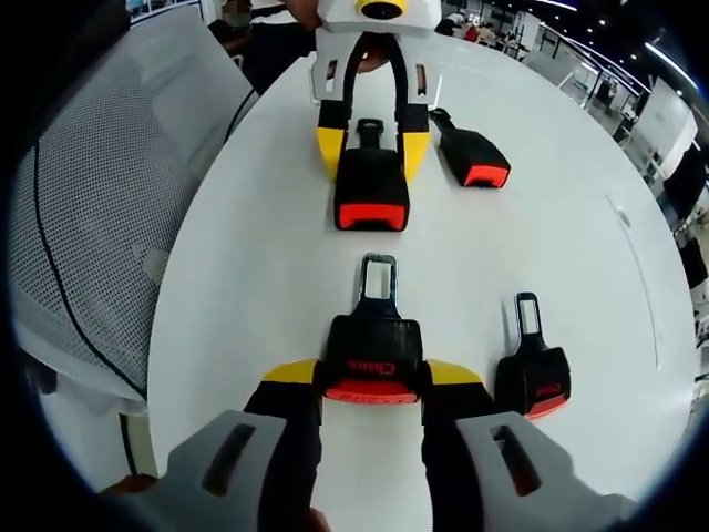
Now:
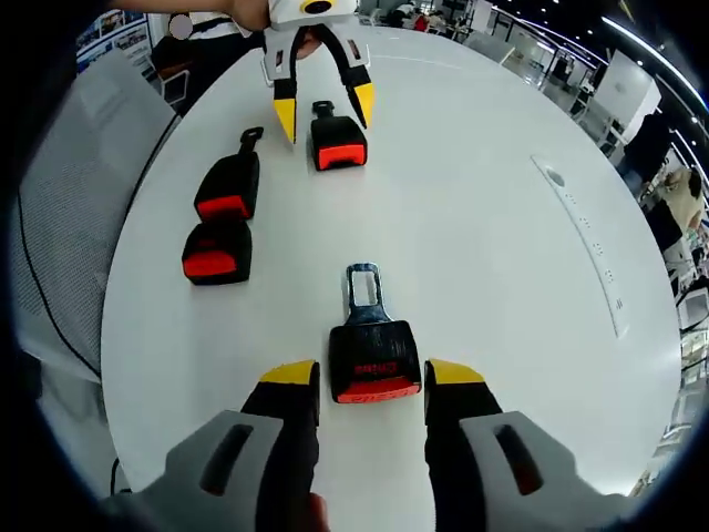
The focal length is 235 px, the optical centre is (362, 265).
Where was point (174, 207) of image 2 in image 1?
[273, 186]
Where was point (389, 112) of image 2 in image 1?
[495, 129]
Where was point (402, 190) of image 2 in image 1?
[528, 214]
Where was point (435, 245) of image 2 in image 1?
[559, 272]
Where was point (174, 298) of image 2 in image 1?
[287, 302]
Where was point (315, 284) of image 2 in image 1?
[476, 301]
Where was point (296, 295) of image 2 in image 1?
[459, 312]
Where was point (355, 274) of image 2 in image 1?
moved
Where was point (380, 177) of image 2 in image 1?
[509, 198]
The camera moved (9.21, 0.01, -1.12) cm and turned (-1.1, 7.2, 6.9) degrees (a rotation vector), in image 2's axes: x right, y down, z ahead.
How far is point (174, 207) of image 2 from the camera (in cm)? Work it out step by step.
Same point in image 1: (273, 186)
Lens distortion: too large to triangulate
Depth by eye: about 18.6 cm
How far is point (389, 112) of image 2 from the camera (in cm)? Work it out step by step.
Same point in image 1: (495, 129)
Lens distortion: too large to triangulate
Depth by eye: about 28.1 cm
